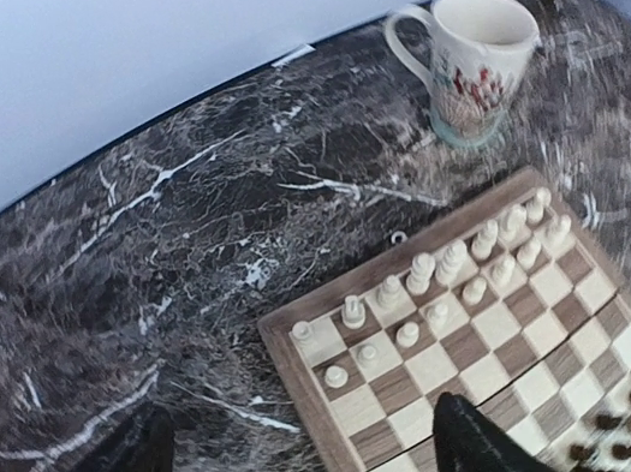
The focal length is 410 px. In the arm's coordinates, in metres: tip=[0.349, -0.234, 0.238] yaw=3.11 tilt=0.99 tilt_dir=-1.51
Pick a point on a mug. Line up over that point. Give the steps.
Mug: pixel (482, 31)
Where the gripper would land: (340, 431)
Offset right in the picture ≈ 0.156 m
Offset up in the picture ≈ 0.307 m
Picture right, in the arm's axes = (cos(yaw), sin(yaw)) = (cos(3.11), sin(3.11)) = (-1.000, 0.032)
Picture up, in the arm's axes = (-sin(yaw), cos(yaw)) = (-0.032, -1.000)
Move = offset right · picture right + offset up · picture up = 0.156 · (-1.000, 0.032) + 0.307 · (-0.032, -1.000) = (-0.166, -0.302) m
New position = tip + move = (0.349, -0.234) + (-0.166, -0.302) = (0.183, -0.536) m
Length of the move = √((-0.166)² + (-0.302)²) = 0.345 m
Already lined up (within 0.02 m)? 0.345 ≥ 0.02, so no
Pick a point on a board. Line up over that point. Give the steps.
Board: pixel (547, 353)
Where the gripper would land: (340, 431)
Offset right in the picture ≈ 0.162 m
Offset up in the picture ≈ 0.038 m
Picture right, in the arm's axes = (cos(yaw), sin(yaw)) = (cos(3.11), sin(3.11)) = (-1.000, 0.032)
Picture up, in the arm's axes = (-sin(yaw), cos(yaw)) = (-0.032, -1.000)
Move = offset right · picture right + offset up · picture up = 0.162 · (-1.000, 0.032) + 0.038 · (-0.032, -1.000) = (-0.163, -0.033) m
New position = tip + move = (0.349, -0.234) + (-0.163, -0.033) = (0.186, -0.267) m
Length of the move = √((-0.163)² + (-0.033)²) = 0.166 m
Already lined up (within 0.02 m)? 0.166 ≥ 0.02, so no
